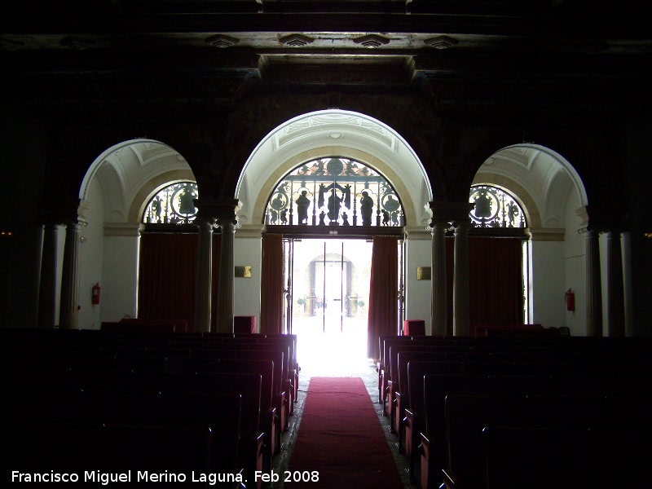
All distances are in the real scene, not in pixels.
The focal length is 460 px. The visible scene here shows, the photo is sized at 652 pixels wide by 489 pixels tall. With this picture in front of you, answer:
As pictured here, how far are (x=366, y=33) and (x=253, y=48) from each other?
6.64ft

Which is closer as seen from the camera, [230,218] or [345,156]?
[230,218]

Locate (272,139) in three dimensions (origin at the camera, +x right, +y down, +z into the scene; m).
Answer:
(-1.30, -2.55, 11.12)

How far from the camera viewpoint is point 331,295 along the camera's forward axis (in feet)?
67.9

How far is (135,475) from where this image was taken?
1772mm

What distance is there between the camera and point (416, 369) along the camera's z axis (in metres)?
3.69

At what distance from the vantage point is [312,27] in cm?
723

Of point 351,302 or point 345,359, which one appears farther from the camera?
point 351,302

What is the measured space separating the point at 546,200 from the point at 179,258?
9901mm

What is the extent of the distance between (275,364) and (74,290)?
6.06 m

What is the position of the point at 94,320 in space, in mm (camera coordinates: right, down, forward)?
(-5823, 1920, 11484)

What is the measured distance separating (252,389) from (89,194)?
9908 millimetres

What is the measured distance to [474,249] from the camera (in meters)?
12.4

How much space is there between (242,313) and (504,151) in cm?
792

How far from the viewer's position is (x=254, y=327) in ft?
34.2

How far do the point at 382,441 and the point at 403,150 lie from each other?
805 centimetres

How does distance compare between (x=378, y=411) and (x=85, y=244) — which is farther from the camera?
(x=85, y=244)

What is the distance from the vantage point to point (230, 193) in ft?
28.3

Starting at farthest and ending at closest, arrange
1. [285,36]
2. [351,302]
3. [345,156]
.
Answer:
[351,302] → [345,156] → [285,36]

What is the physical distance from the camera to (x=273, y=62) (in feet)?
28.3

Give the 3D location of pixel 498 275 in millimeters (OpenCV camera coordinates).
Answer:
(4684, 830, 12383)

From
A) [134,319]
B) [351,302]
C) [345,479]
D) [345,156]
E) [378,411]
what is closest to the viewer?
[345,479]

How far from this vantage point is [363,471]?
3855mm
